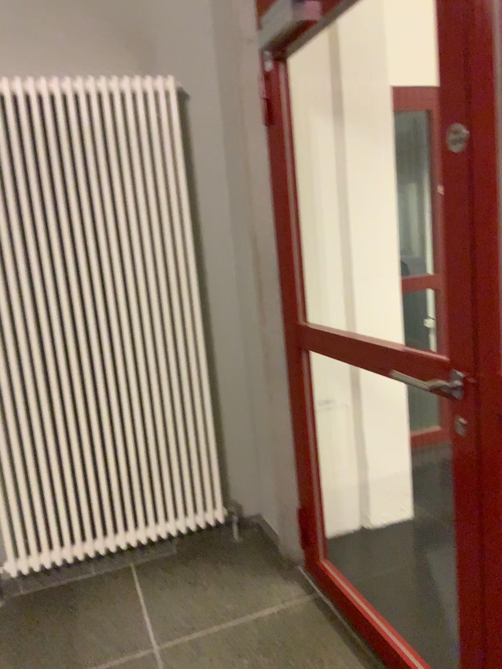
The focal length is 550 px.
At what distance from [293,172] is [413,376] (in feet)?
3.37

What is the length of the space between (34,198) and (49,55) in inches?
23.2

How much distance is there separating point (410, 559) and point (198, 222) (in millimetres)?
1770

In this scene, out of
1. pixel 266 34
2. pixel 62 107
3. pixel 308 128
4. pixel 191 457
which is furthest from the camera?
pixel 191 457

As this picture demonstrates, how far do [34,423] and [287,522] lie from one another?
119 cm

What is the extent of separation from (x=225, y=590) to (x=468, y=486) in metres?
1.37

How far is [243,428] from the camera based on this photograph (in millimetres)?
2705

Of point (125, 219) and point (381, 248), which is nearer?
point (125, 219)

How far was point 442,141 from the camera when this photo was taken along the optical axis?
1250mm

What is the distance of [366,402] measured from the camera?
2584mm

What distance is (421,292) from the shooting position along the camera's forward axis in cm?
290

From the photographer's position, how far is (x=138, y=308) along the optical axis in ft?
7.90

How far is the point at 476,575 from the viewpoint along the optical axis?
1.32 metres

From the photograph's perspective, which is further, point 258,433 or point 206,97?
point 258,433

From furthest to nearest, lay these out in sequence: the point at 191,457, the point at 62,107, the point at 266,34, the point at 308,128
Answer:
1. the point at 191,457
2. the point at 308,128
3. the point at 62,107
4. the point at 266,34

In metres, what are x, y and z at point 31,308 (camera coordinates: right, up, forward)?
(-0.89, 0.08, 2.27)

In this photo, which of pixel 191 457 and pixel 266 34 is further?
pixel 191 457

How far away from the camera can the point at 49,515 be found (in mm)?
2387

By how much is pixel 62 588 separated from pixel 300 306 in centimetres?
162

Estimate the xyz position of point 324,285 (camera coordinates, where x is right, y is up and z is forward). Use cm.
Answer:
(33, 19, 248)

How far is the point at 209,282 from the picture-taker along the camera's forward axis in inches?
102

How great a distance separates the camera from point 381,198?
2.48 metres

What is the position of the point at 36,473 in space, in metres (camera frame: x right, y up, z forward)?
(-0.90, -0.62, 2.34)
